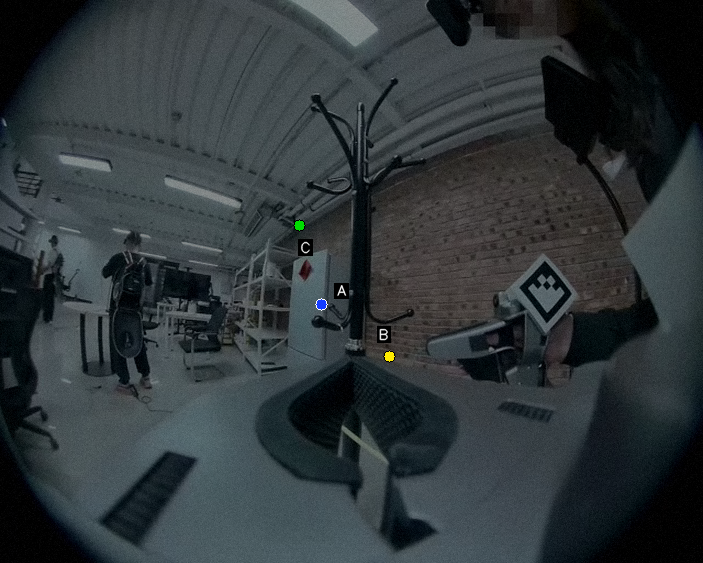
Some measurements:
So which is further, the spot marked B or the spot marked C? Probably the spot marked C.
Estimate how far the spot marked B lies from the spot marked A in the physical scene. My estimate is 0.8 metres.
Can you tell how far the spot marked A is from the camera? The camera is 1.2 metres from the spot marked A.
